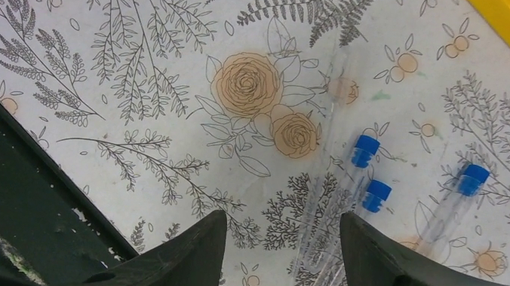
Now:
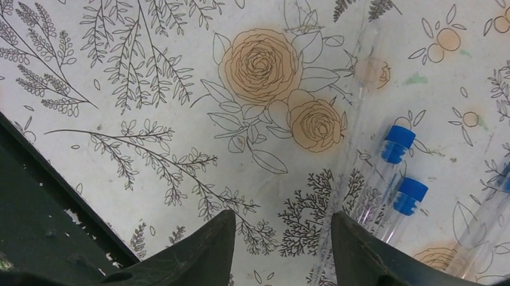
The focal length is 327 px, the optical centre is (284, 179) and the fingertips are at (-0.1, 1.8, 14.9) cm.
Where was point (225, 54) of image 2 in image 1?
[217, 74]
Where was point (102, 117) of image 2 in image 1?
[108, 127]
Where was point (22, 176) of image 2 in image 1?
[35, 179]
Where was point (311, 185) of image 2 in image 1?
[291, 187]
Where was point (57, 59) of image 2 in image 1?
[70, 77]
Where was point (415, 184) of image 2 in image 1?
[381, 186]
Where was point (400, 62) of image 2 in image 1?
[366, 82]
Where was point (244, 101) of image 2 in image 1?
[232, 114]
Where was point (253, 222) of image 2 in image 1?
[240, 219]
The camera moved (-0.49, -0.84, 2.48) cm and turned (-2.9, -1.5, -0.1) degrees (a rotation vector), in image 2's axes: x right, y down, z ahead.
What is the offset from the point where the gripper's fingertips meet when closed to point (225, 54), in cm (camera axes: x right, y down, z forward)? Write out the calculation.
Same point in image 1: (217, 74)
Lens distortion: small
Corrected for the turn = (217, 74) rotated by (2.9, 1.5, 0.1) degrees = (225, 56)
Disparity in y = 56 - 54 = 2 px, too small to triangulate
Depth ≈ 16.6 cm
Right of the camera = (x - centre x) * depth / focal length = (225 - 284) * 16.6 / 327 = -3.0 cm
Down from the camera = (y - centre y) * depth / focal length = (54 - 179) * 16.6 / 327 = -6.3 cm
From the fingertips = (right, down, depth) - fingertips = (-3.0, -6.3, 16.6) - (-0.1, 1.8, 14.9) = (-2.9, -8.1, 1.7) cm
Between the fingers? no
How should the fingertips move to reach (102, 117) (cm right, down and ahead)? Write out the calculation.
Same point in image 1: (108, 127)
Lens distortion: small
Corrected for the turn = (108, 127) rotated by (2.9, 1.5, 0.1) degrees = (117, 110)
Disparity in x = 117 - 102 = 15 px
Pixels from centre = 117 - 284 = -167 px
Depth = (focal length * move right - pixels from centre * move ahead) / disparity = (327 * (-0.49) - (-167) * 2.48) / 15 = (-160.23 - (-414.16)) / 15 = 253.93 / 15 = 16.9 cm
Right of the camera = (x - centre x) * depth / focal length = (102 - 284) * 16.9 / 327 = -9.4 cm
Down from the camera = (y - centre y) * depth / focal length = (117 - 179) * 16.9 / 327 = -3.2 cm
From the fingertips = (right, down, depth) - fingertips = (-9.4, -3.2, 16.9) - (-0.1, 1.8, 14.9) = (-9.3, -5.0, 2.0) cm
Between the fingers? no
